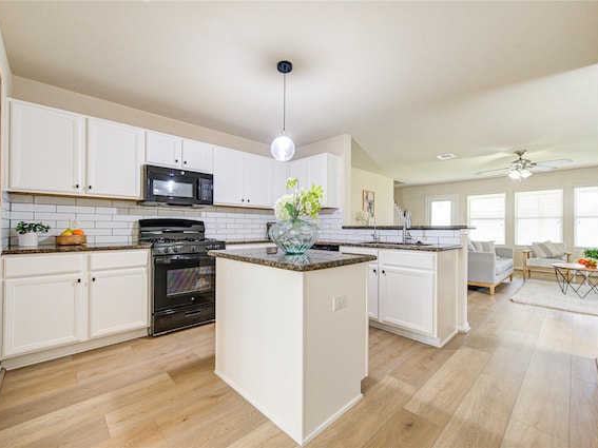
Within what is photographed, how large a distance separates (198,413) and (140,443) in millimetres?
324

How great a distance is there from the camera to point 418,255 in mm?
2764

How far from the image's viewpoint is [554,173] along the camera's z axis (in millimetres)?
6884

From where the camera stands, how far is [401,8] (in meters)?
1.85

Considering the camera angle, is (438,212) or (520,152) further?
(438,212)

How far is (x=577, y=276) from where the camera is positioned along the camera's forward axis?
6.33 metres

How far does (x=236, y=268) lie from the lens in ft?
6.44

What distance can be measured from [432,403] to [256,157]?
3.44 meters

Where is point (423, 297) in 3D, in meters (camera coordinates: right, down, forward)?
(1.17, 0.69, 2.74)

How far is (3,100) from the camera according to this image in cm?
213

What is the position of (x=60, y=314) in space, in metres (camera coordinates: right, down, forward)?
(-1.98, 0.75, 2.35)

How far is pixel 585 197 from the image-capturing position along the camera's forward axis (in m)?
6.53

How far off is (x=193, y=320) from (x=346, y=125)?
3.11 m

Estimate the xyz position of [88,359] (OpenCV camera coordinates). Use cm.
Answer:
(-176, 113, 237)

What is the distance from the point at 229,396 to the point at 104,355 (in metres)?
1.34

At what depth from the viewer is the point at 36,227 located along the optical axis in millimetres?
2489

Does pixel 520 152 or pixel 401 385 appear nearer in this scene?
pixel 401 385

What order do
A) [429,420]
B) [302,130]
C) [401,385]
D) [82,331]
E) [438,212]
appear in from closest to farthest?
[429,420] → [401,385] → [82,331] → [302,130] → [438,212]

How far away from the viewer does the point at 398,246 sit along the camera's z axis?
9.53 ft

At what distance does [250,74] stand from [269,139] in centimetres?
188

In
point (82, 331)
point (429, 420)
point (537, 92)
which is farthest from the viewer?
point (537, 92)

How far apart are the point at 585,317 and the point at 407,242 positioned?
2.44m

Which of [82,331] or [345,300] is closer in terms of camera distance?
[345,300]
